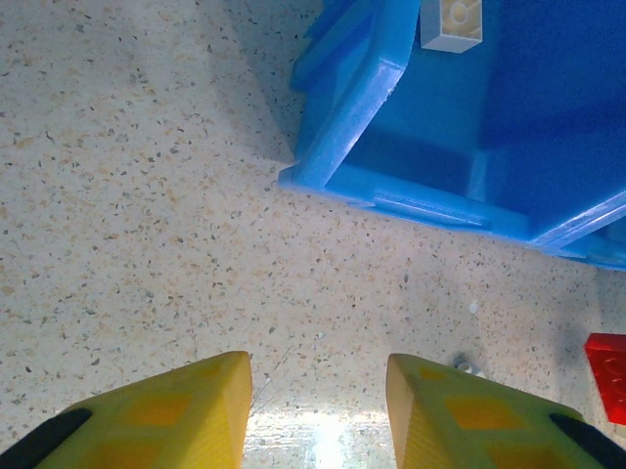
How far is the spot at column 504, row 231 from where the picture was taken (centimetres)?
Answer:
Around 20.9 cm.
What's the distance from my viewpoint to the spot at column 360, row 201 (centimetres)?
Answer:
Depth: 18.0 cm.
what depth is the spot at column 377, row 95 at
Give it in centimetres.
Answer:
Close to 12.3 cm.
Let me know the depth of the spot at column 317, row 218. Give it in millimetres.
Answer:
I'd estimate 229 mm.
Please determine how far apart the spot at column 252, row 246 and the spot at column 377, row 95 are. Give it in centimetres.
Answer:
~12.0 cm
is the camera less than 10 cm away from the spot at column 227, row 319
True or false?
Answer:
false
